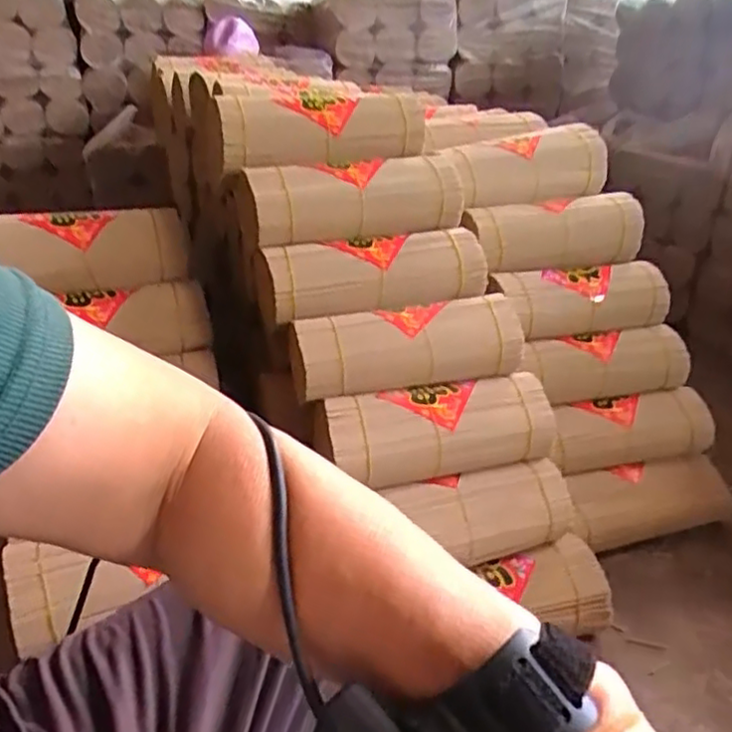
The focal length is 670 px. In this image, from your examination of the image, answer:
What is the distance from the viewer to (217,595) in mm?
266

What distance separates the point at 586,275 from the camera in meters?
1.13

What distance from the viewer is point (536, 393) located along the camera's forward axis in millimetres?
929

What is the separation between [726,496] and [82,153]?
210.3 cm

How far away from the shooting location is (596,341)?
1.13 metres

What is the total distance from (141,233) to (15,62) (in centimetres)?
154.1

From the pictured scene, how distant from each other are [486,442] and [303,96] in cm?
58.2

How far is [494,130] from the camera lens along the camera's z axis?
4.044 feet

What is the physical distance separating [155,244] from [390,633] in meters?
0.93

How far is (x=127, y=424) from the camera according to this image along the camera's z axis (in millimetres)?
248

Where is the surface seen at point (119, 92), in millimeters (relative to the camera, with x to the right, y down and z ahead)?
(-824, -914, 2233)

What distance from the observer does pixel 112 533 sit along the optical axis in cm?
26.7

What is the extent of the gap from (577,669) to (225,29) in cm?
227.9

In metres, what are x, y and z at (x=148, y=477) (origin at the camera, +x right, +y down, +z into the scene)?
(-0.084, 0.043, 0.256)

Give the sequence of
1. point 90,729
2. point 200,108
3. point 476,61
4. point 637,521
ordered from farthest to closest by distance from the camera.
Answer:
point 476,61 → point 200,108 → point 637,521 → point 90,729

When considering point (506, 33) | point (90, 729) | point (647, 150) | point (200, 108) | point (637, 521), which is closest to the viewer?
point (90, 729)

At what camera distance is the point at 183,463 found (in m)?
0.27

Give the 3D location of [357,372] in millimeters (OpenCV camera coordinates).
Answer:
(-12, 9, 917)

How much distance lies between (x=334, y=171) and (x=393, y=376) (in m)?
0.31

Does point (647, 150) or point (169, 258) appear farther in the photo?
point (647, 150)

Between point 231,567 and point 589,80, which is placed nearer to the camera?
point 231,567

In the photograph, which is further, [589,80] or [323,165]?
[589,80]

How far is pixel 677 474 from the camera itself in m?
1.12
